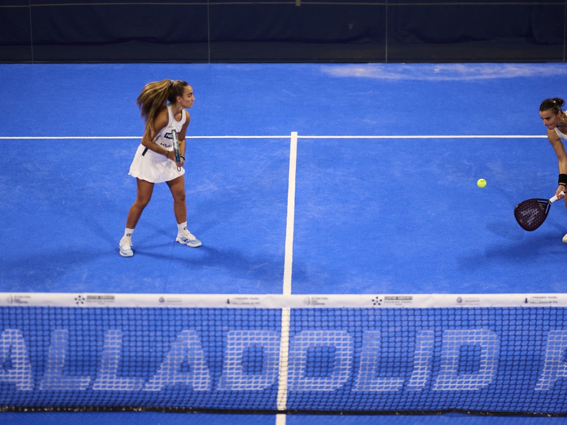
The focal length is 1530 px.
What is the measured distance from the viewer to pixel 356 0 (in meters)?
29.2

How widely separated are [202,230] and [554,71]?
1232cm

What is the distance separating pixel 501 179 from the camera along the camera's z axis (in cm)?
1909

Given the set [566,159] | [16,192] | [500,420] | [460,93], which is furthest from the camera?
[460,93]

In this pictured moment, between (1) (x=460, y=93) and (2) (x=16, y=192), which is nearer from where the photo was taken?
(2) (x=16, y=192)

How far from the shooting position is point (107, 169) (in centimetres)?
1977

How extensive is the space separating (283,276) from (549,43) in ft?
50.8

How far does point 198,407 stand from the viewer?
37.1 ft

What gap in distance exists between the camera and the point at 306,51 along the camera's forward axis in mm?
29319

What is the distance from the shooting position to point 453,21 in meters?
29.2

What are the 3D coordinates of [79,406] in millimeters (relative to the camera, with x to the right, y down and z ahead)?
(-1503, 1430, 11296)

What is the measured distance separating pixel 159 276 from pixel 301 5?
15.1m

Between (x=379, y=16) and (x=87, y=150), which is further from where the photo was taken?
(x=379, y=16)

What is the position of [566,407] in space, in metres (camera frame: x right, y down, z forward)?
(2.11, 1.45, 11.34)

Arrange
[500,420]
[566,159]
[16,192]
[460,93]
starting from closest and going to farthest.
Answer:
[500,420] → [566,159] → [16,192] → [460,93]

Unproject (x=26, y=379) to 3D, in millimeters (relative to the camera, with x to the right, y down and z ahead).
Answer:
(-1965, 1276, 11701)

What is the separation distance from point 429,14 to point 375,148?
884 centimetres

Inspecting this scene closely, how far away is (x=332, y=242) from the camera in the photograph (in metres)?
16.3

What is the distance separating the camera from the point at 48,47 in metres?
29.3

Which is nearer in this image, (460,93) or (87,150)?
(87,150)

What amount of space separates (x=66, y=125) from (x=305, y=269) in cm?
845

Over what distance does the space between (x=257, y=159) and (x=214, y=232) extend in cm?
370

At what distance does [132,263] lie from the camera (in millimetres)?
15409
